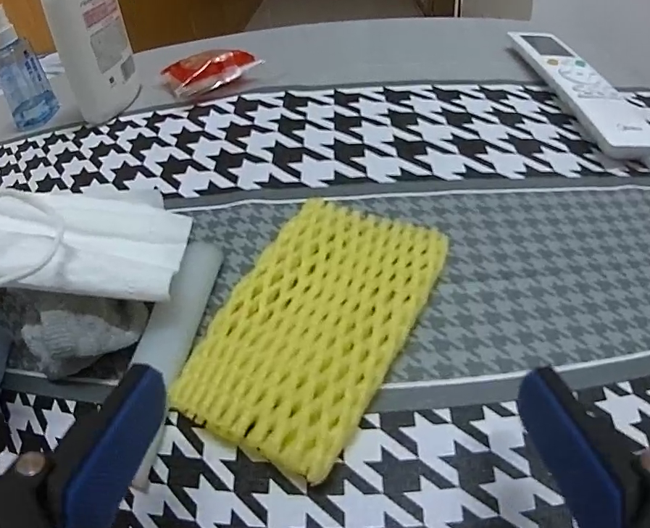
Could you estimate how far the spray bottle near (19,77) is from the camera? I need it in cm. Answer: 31.5 cm.
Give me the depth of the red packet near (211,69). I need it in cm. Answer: 30.8 cm.
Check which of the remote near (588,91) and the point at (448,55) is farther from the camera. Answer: The point at (448,55).
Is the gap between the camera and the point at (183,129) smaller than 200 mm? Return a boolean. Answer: False
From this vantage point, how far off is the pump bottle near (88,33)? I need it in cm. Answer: 26.8 cm.
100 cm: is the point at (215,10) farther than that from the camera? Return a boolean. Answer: True
